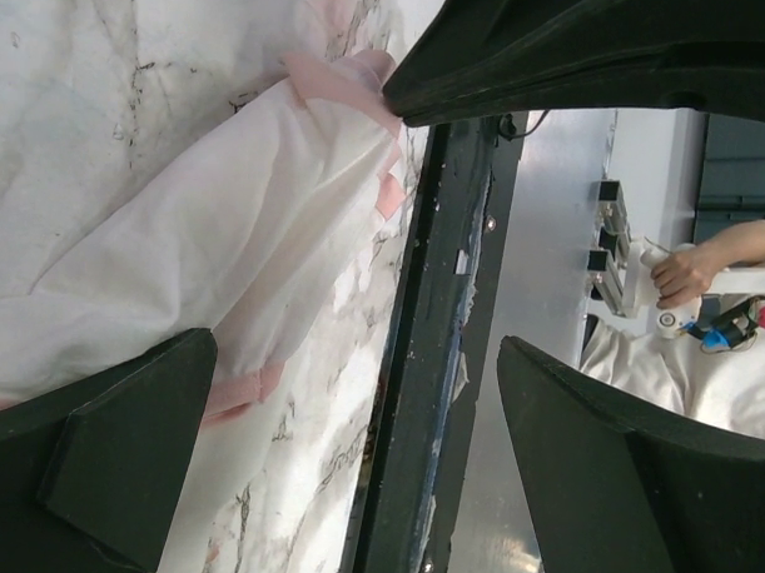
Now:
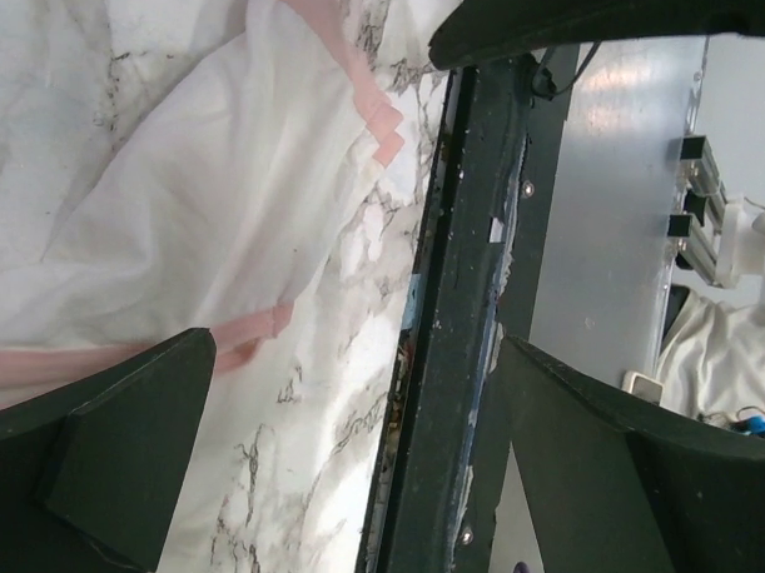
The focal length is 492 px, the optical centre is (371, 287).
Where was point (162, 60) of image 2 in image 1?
[185, 74]
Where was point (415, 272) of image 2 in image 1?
[395, 302]
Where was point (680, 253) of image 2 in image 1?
[595, 285]
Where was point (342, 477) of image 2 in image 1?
[324, 516]
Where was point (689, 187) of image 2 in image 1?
[602, 225]
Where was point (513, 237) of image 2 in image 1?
[477, 268]
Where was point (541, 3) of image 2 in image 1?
moved
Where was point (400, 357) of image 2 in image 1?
[377, 388]
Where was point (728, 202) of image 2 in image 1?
[632, 240]
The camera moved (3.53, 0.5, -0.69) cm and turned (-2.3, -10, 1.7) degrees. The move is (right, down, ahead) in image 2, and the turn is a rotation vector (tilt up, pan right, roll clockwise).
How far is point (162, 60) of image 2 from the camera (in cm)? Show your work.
In image 1: (185, 74)
Lens distortion: small
Corrected for the turn = (185, 74) rotated by (2.3, 10, -1.7) degrees = (269, 66)
Parallax in x = 269 - 162 = 107 px
Pixels from centre = 269 - 371 = -102 px
Depth = (focal length · move right - pixels from centre · move ahead) / parallax = (492 · 3.53 - (-102) · (-0.69)) / 107 = (1736.76 - 70.38) / 107 = 1666.38 / 107 = 15.6 cm
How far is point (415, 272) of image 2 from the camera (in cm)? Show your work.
In image 1: (395, 302)
Lens distortion: small
Corrected for the turn = (395, 302) rotated by (2.3, 10, -1.7) degrees = (483, 280)
Parallax in x = 483 - 415 = 68 px
Pixels from centre = 483 - 371 = 112 px
Depth = (focal length · move right - pixels from centre · move ahead) / parallax = (492 · 3.53 - 112 · (-0.69)) / 68 = (1736.76 - (-77.28)) / 68 = 1814.04 / 68 = 26.7 cm
